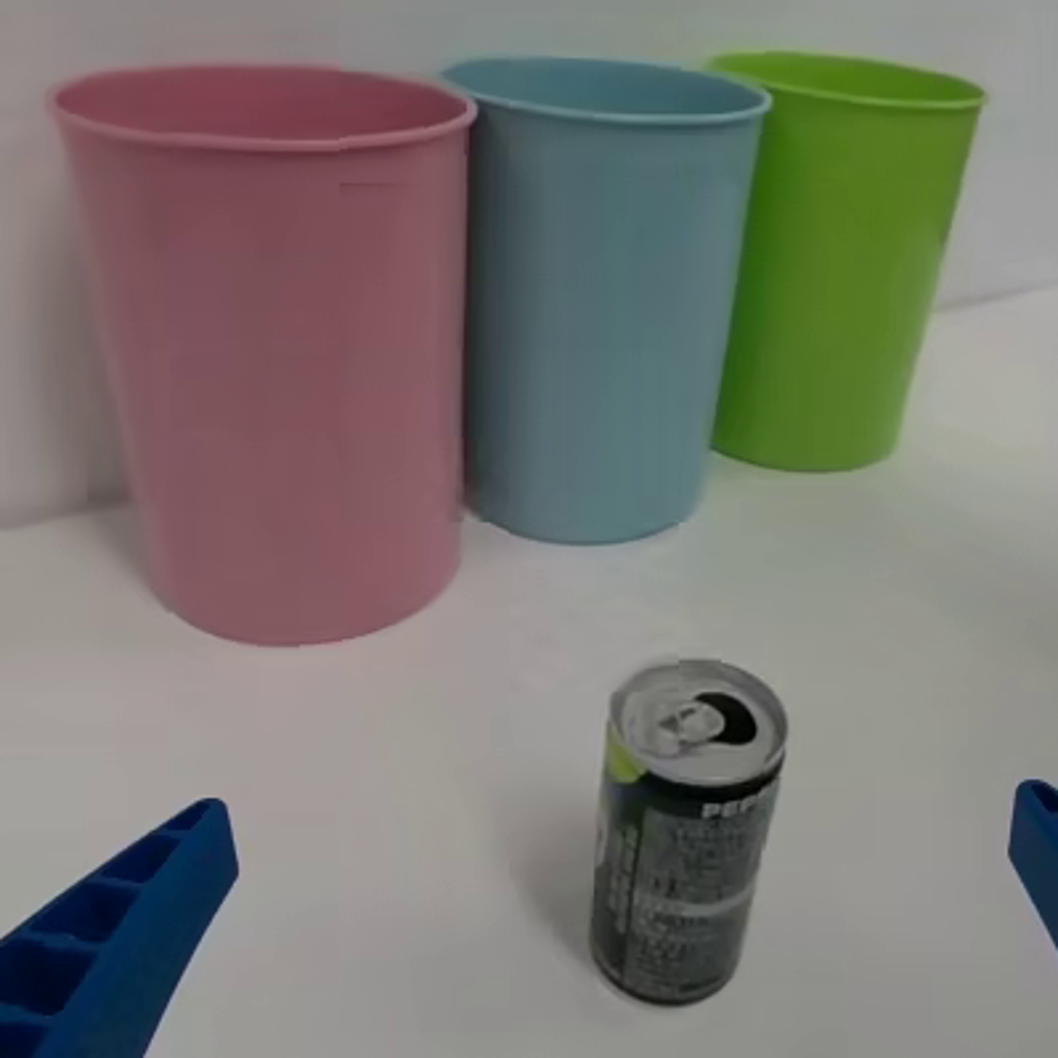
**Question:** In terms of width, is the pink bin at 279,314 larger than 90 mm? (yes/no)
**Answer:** Yes.

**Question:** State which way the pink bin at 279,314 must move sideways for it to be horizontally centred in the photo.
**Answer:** Right.

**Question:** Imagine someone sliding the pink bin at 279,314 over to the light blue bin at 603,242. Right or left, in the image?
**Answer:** Right.

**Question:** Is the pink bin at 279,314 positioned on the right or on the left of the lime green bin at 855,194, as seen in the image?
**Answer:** Left.

